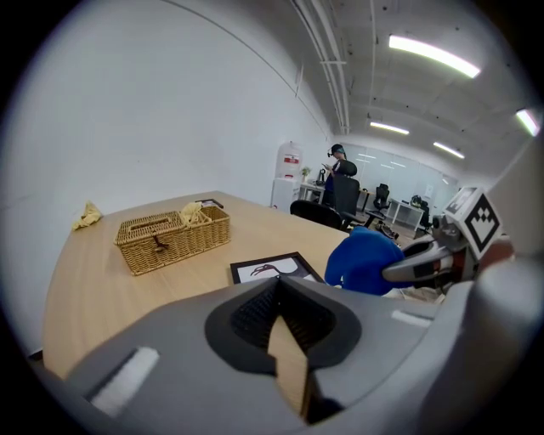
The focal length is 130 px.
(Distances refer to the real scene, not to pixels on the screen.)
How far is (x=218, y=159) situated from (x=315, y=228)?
2.946 ft

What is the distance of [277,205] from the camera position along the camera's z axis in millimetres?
1776

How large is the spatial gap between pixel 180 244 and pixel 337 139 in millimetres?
5422

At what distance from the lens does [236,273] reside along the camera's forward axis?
0.884 ft

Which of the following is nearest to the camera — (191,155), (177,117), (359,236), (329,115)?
(359,236)

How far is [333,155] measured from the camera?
6.040 ft

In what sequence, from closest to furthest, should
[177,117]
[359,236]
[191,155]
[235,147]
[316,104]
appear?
[359,236] < [177,117] < [191,155] < [235,147] < [316,104]

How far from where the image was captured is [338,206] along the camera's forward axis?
1279 millimetres

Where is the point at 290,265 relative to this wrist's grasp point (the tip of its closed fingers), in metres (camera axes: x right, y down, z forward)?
(0.037, 0.070, 0.205)

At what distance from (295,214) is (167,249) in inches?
37.54

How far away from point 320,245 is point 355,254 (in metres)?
0.266

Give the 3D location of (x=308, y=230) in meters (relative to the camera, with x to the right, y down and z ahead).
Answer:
(0.153, 0.056, 0.528)

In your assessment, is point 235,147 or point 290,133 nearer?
point 235,147

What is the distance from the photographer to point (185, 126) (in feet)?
2.035

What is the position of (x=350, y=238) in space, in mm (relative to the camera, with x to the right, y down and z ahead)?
(124, 33, 184)

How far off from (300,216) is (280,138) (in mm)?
1151

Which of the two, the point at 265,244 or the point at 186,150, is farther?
the point at 186,150

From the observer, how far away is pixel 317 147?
9.290ft

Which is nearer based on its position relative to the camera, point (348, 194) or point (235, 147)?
point (235, 147)

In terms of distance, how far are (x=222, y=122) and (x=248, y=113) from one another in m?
0.328

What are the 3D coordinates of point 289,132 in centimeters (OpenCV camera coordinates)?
(24.2, -123.9, 166.1)

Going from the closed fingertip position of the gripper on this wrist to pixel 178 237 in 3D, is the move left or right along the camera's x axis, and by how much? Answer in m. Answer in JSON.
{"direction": "left", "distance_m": 0.240}

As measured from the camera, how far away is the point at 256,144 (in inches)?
47.96

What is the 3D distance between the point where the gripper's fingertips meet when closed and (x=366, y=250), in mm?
142

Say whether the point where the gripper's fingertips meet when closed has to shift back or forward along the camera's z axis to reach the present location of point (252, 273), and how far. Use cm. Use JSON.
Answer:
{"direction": "forward", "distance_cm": 16.8}

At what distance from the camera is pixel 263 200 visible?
1626 millimetres

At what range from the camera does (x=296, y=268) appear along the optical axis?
1.003 ft
